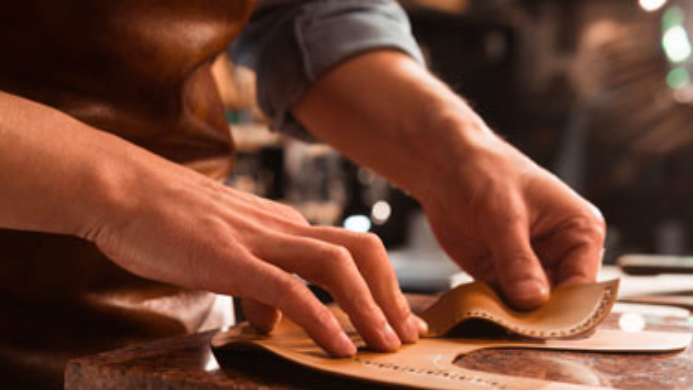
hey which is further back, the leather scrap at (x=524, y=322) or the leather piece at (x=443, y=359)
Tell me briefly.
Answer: It's the leather scrap.
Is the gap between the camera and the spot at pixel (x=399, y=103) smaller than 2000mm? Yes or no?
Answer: Yes
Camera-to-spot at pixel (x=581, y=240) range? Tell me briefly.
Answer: Depth: 796mm.
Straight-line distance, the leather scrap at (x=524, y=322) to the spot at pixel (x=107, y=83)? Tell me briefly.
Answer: 301mm
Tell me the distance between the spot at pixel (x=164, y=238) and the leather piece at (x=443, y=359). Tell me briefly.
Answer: Best guess: 159mm.
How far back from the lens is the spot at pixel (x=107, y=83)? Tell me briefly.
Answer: 744mm.
